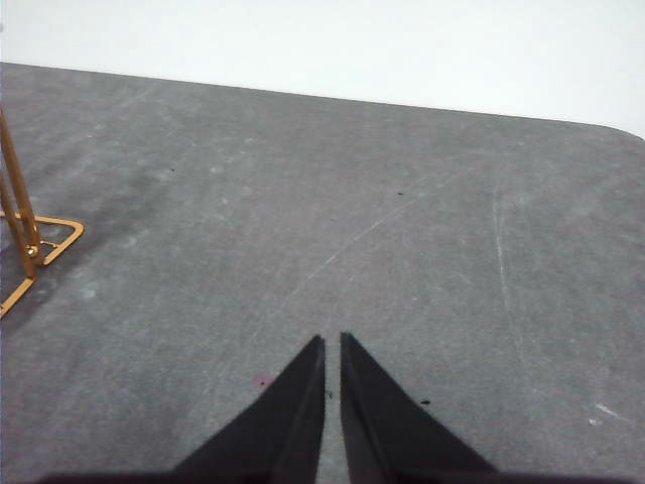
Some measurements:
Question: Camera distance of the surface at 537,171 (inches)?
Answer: Approximately 20.9 inches.

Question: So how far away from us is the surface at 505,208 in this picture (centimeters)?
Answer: Approximately 44.8 centimeters.

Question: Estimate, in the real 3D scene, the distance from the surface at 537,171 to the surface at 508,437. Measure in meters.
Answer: Approximately 0.377 meters.

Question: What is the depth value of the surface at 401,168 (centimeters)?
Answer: Approximately 50.3 centimeters.

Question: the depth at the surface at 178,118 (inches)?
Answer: Approximately 22.1 inches.

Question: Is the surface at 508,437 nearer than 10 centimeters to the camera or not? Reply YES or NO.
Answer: NO.

